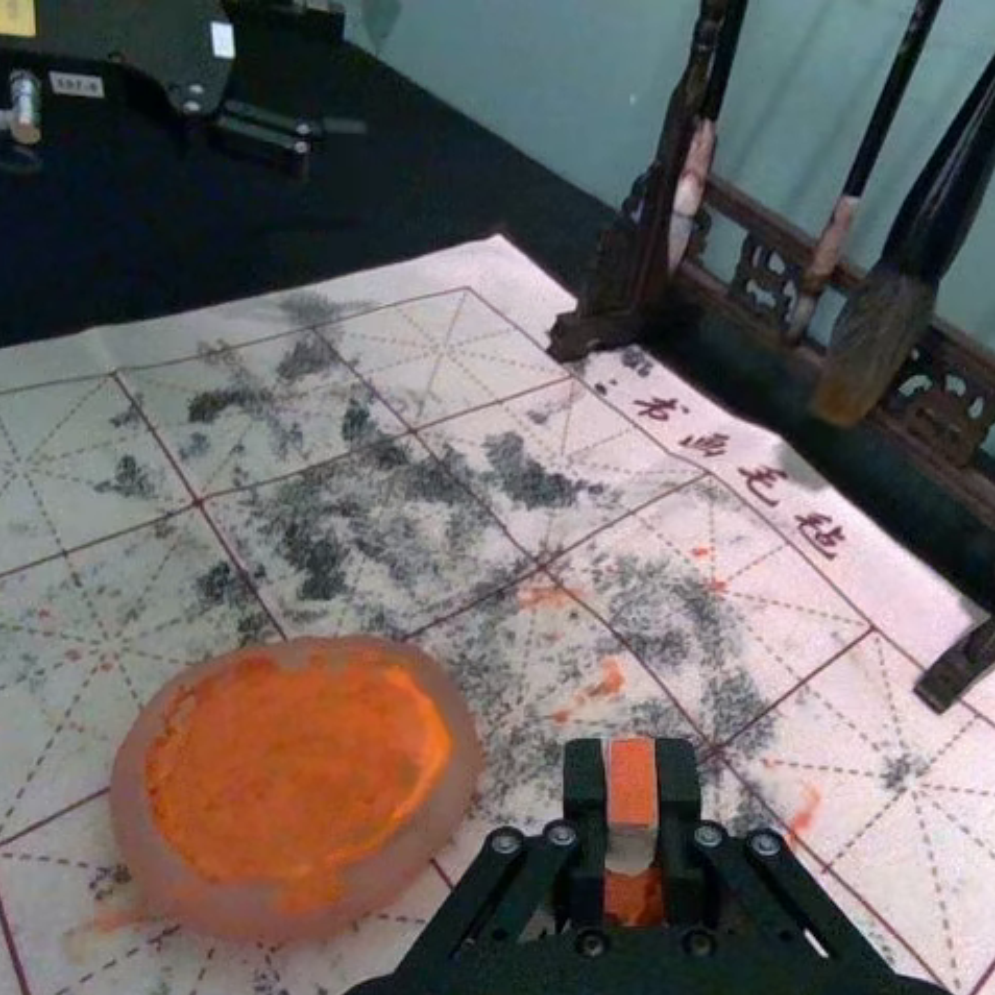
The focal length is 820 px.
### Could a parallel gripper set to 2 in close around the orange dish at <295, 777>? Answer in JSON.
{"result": false}

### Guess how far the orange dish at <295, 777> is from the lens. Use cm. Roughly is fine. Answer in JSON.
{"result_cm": 23}

